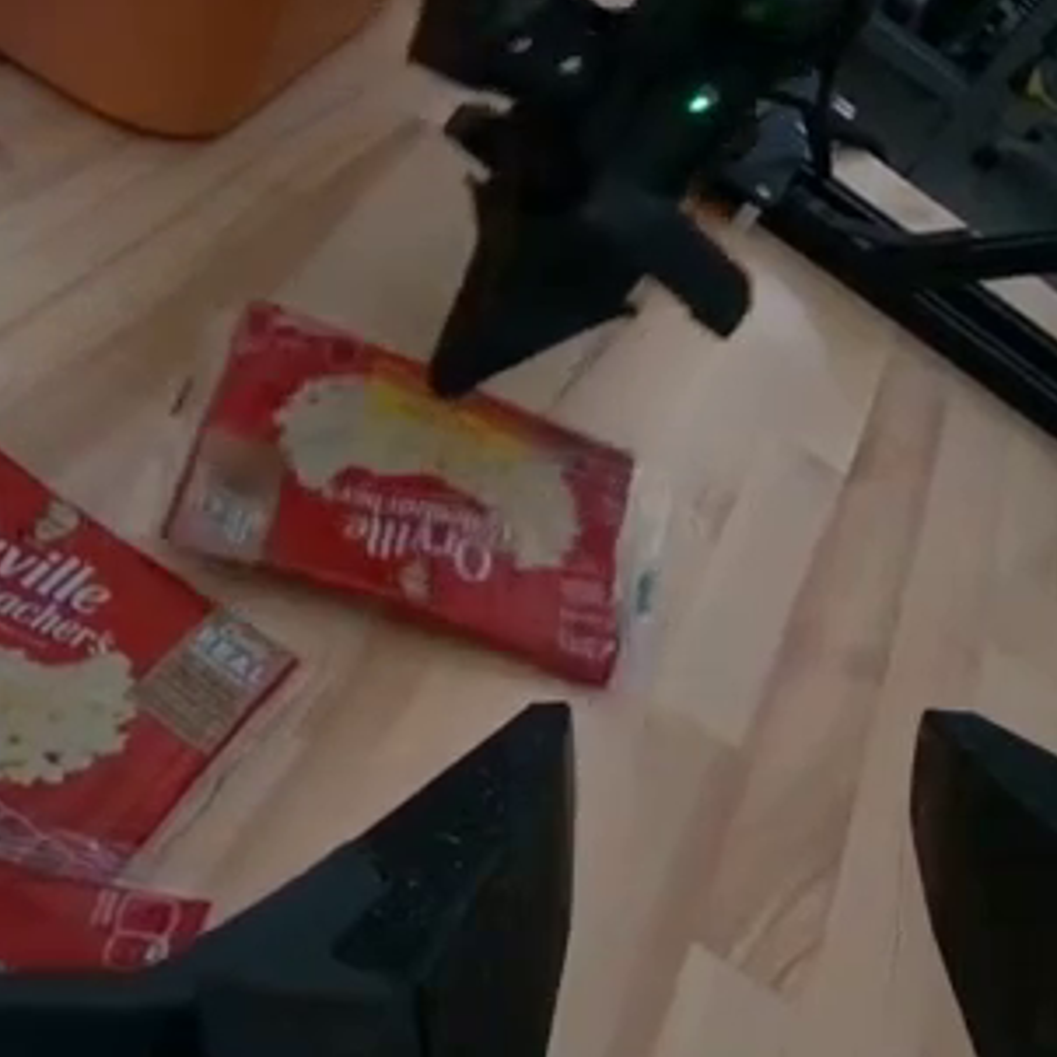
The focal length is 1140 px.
[INFO] the pinched bag at pixel column 411, row 488 size along longest axis: 0.160m.
[INFO] estimated depth of the pinched bag at pixel column 411, row 488: 0.406m.
